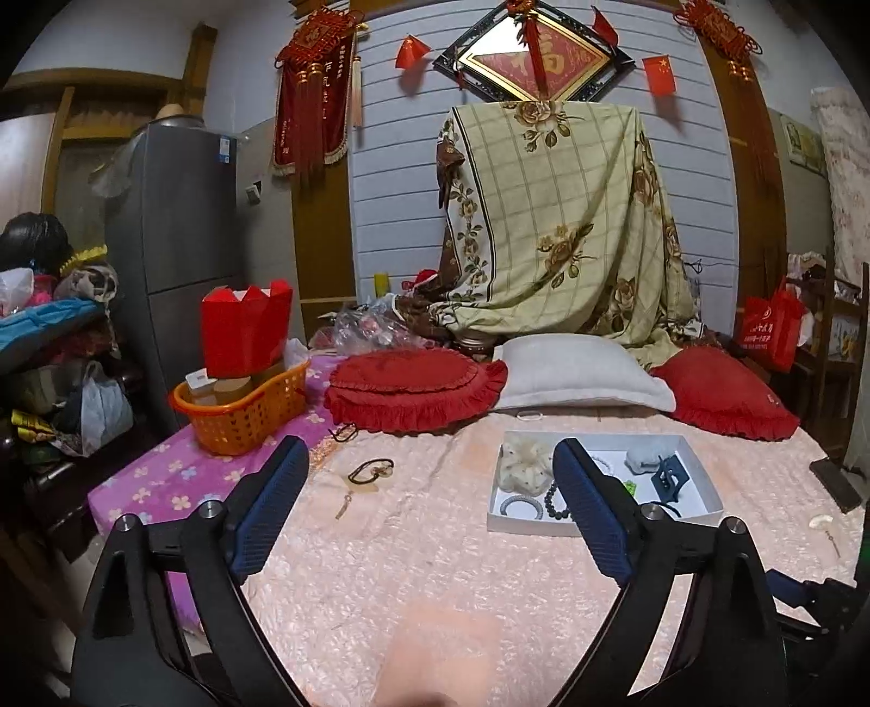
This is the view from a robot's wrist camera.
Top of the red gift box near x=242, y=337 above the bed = 28.6 centimetres
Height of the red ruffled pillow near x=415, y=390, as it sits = 9.3 centimetres
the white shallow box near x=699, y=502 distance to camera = 33.8 centimetres
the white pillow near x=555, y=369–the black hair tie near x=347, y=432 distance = 43.9 centimetres
